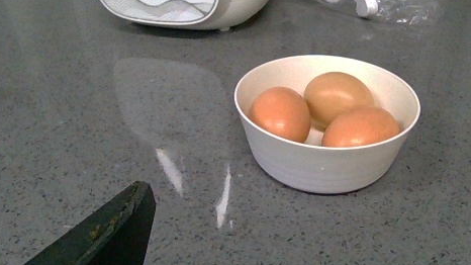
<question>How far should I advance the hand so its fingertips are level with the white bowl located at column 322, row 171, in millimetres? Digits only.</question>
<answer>105</answer>
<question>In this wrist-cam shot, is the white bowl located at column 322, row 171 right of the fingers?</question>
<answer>Yes.</answer>
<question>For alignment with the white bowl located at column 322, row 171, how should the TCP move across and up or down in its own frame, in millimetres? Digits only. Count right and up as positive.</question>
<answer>[17, -79]</answer>
